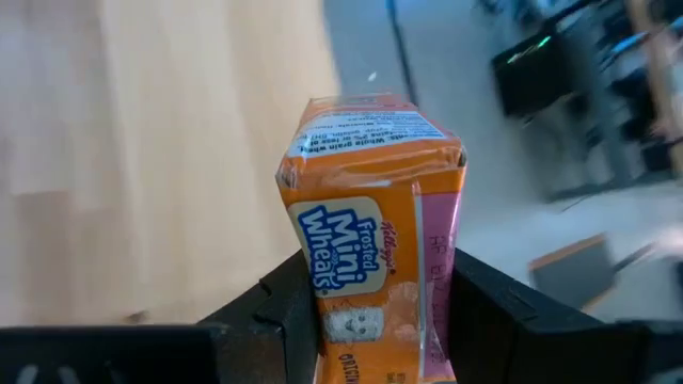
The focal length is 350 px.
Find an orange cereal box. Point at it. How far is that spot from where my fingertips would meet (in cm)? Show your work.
Where the fingertips would meet: at (381, 251), depth ≈ 10.9 cm
Orange cereal box: at (370, 176), depth ≈ 6.8 cm
Ahead = object depth - fingertip depth = 6.8 - 10.9 = -4.1 cm
Right of the fingertips ≈ -0.6 cm
Down from the fingertips ≈ -2.2 cm
Straight-line distance = sqrt(ahead^2 + right^2 + down^2) = sqrt((-4.1)^2 + (-0.6)^2 + (-2.2)^2) = 4.7 cm
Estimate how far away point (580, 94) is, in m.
2.301
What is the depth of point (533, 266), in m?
2.356
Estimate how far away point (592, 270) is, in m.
2.846
